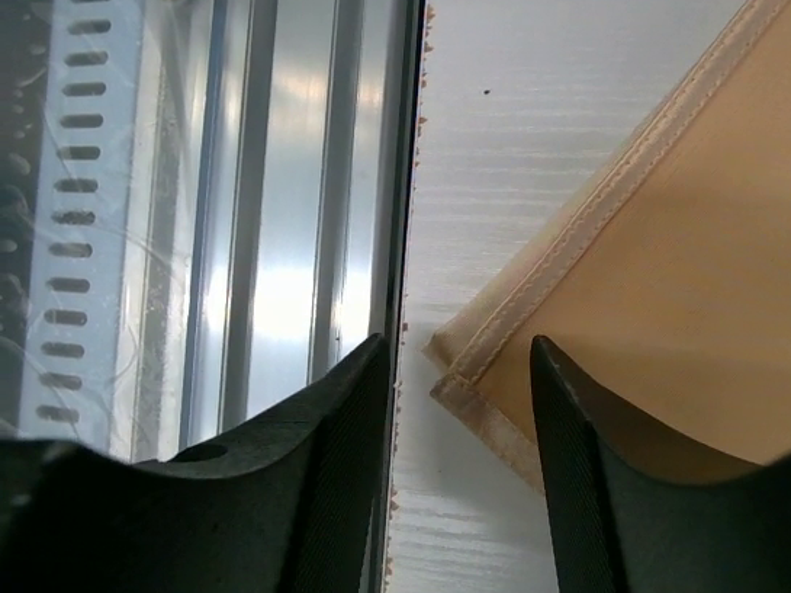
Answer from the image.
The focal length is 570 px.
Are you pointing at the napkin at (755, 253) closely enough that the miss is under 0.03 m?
No
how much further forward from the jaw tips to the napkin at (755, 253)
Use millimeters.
14 mm
